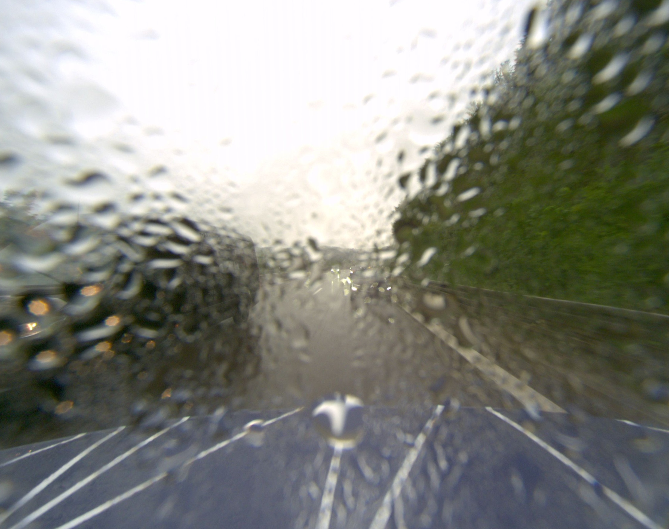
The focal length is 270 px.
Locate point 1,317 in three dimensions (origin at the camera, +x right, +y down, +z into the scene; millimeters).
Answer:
(-3427, 552, 3017)

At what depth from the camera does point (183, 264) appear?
5.19 meters

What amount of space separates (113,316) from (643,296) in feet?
25.8

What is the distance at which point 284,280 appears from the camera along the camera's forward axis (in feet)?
92.6

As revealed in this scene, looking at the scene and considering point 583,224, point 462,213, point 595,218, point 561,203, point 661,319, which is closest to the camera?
point 661,319

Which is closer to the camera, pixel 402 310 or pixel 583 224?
pixel 583 224

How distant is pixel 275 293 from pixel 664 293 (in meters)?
15.8

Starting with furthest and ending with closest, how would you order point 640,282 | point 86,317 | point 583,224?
point 583,224 → point 640,282 → point 86,317

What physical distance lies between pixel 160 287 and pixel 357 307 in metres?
7.09

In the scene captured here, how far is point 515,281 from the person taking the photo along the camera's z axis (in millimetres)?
8449

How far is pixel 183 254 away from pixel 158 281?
33.8 inches

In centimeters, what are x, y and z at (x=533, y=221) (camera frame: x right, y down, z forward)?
(717, -155, 936)

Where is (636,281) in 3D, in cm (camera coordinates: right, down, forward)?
(518, 29, 435)

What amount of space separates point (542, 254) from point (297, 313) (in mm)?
8020

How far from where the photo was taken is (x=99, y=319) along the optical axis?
132 inches

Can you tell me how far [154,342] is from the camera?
4.23m

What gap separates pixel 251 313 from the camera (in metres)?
8.44

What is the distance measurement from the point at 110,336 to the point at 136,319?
461 mm

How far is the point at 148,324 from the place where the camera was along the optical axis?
4268 millimetres

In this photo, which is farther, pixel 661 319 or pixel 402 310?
pixel 402 310

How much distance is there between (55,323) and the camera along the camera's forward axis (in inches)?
121

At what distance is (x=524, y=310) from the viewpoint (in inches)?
182

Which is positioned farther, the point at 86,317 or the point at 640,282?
the point at 640,282
